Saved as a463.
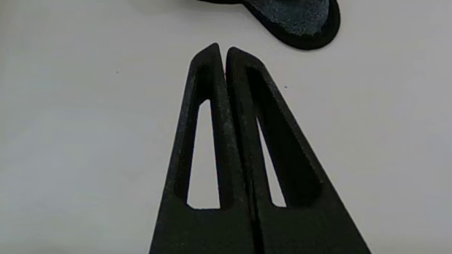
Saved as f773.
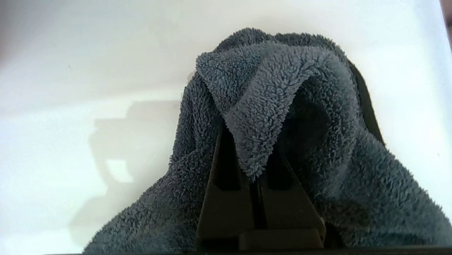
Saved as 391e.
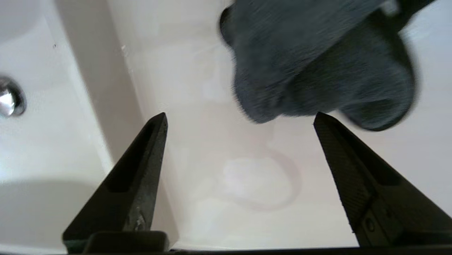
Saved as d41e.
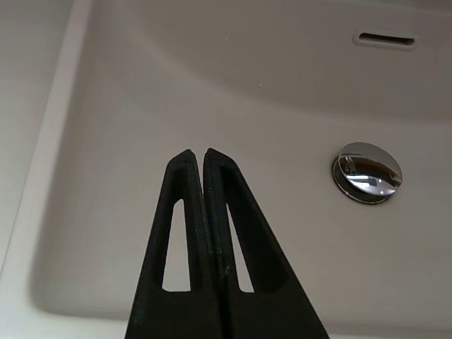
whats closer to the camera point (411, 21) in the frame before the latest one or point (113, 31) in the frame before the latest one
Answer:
point (411, 21) in the frame before the latest one
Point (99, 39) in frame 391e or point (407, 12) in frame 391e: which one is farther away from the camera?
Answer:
point (99, 39) in frame 391e
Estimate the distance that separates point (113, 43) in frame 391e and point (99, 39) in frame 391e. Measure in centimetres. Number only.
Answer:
1.4
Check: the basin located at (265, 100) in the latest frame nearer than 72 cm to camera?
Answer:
Yep.
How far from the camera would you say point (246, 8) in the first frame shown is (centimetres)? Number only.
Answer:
35.1
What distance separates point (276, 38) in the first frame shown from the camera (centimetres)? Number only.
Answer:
33.3
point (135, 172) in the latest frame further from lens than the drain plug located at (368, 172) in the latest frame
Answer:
Nope.
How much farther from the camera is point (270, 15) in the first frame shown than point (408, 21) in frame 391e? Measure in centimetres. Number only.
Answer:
15.3
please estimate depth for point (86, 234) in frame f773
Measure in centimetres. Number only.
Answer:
15.9
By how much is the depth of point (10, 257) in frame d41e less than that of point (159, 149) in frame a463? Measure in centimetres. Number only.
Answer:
6.8
